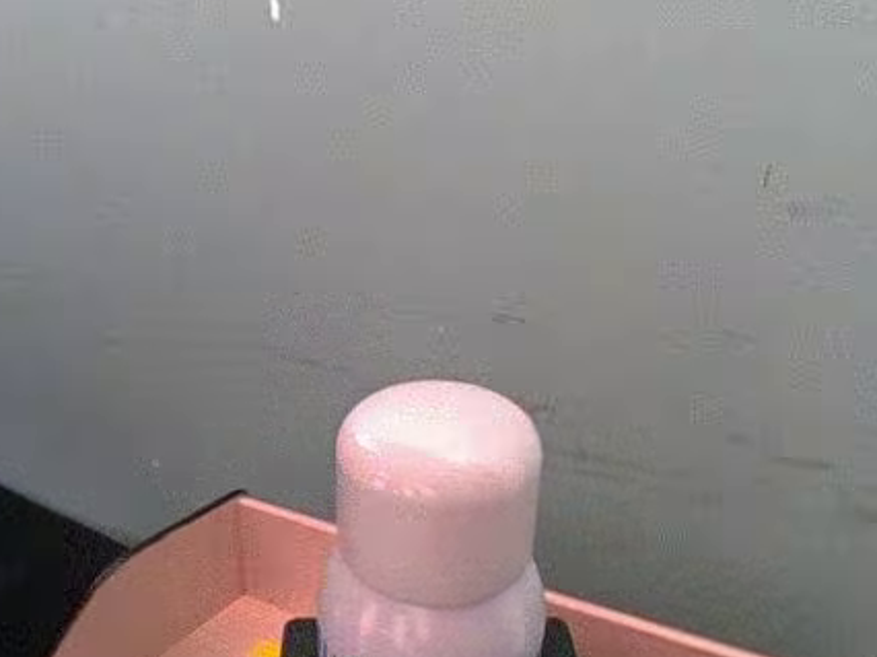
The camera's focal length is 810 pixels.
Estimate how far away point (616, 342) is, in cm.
34.5
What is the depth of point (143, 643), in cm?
35.5
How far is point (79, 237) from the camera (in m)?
0.549
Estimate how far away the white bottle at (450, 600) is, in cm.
13.9
